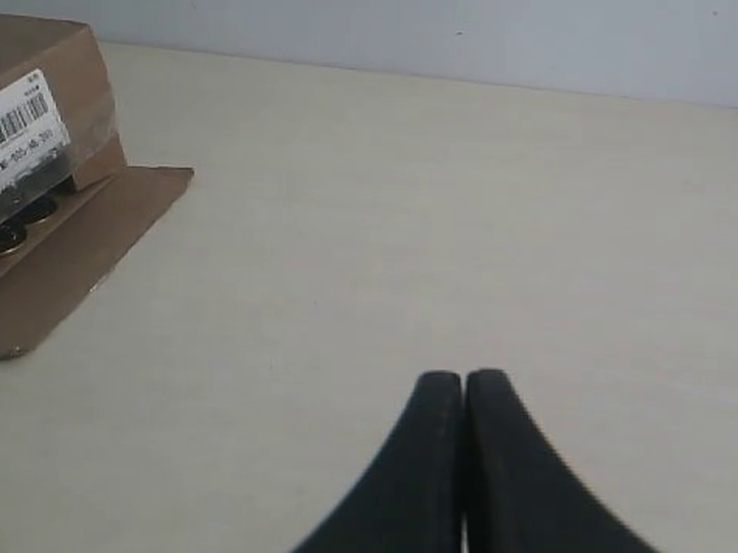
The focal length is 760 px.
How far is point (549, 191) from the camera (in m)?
0.51
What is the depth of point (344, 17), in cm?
63.9
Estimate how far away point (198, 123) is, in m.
0.56
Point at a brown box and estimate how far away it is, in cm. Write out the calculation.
Location: (24, 66)
Opposite edges: (76, 24), (76, 305)
Span in pixels = 305 - 24 = 281 px
Physical span ~ 16.0 cm
Depth = focal length * physical span / span in pixels = 760 * 16.0 / 281 = 43.3 cm
